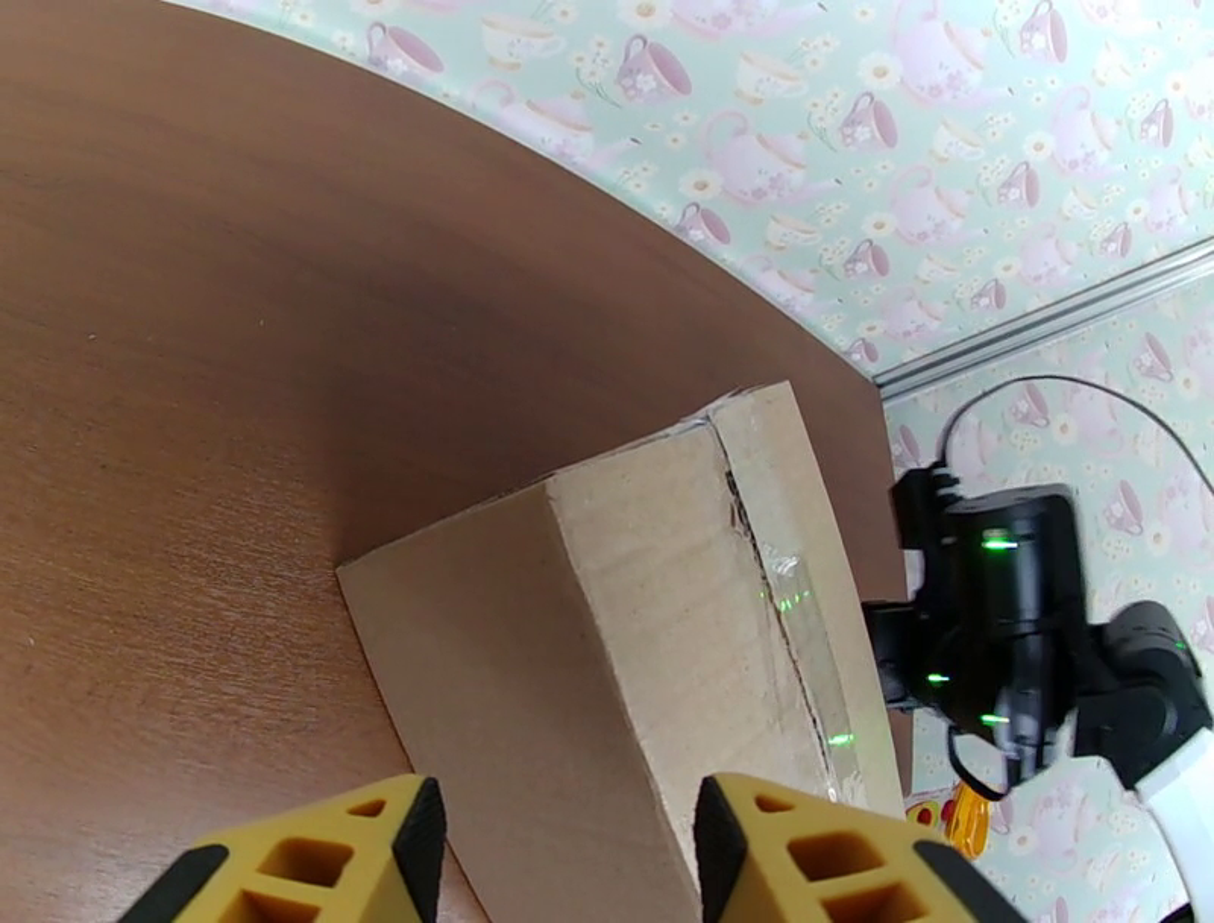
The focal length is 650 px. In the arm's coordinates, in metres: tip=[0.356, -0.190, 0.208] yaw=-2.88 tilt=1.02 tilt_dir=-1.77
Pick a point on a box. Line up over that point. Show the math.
Box: pixel (639, 667)
Where the gripper would land: (302, 734)
Offset right in the picture ~ 0.046 m
Offset up in the picture ~ 0.026 m
Picture right, in the arm's axes = (cos(yaw), sin(yaw)) = (cos(-2.88), sin(-2.88)) = (-0.966, -0.259)
Picture up, in the arm's axes = (-sin(yaw), cos(yaw)) = (0.259, -0.966)
Move = offset right * picture right + offset up * picture up = 0.046 * (-0.966, -0.259) + 0.026 * (0.259, -0.966) = (-0.038, -0.037) m
Goal = tip + move = (0.356, -0.190) + (-0.038, -0.037) = (0.318, -0.227) m
Distance to move = sqrt((-0.038)**2 + (-0.037)**2) = 0.053 m
Already lined up (within 0.02 m)? 0.053 >= 0.02, so no
